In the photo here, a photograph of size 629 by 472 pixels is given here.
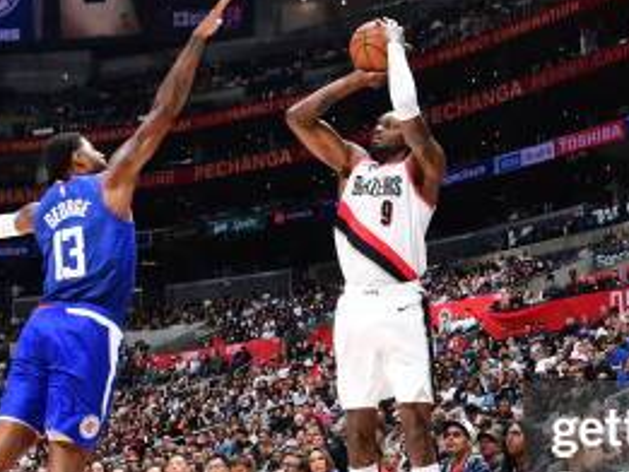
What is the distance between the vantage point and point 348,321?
4.86m

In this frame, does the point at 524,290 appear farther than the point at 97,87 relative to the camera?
No

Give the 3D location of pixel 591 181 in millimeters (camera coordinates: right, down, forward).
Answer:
(8679, -1699, 33439)

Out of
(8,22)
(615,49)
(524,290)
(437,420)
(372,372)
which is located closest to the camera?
(372,372)

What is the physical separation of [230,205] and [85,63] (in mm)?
10229

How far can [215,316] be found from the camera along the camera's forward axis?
35225mm

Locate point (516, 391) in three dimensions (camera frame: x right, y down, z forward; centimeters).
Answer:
(302, 232, 1586)

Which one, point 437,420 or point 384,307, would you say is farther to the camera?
point 437,420

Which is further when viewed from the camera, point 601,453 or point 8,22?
point 8,22

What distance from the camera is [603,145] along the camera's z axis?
31243mm

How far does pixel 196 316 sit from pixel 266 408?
14946mm

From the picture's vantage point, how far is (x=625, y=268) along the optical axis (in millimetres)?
23258

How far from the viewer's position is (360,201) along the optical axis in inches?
194

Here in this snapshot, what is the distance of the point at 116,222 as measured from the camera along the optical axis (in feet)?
15.1

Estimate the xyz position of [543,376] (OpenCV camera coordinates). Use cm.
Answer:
(348, 214, 1613)

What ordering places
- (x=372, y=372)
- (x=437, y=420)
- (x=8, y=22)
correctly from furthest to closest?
(x=8, y=22)
(x=437, y=420)
(x=372, y=372)

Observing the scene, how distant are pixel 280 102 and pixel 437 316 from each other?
54.2ft

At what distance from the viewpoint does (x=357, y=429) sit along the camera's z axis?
4.79 m

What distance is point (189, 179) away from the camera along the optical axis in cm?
3988

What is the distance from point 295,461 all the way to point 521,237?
22.6 m

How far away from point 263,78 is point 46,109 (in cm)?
958

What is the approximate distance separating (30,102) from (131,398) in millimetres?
20297

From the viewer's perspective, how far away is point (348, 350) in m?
4.81
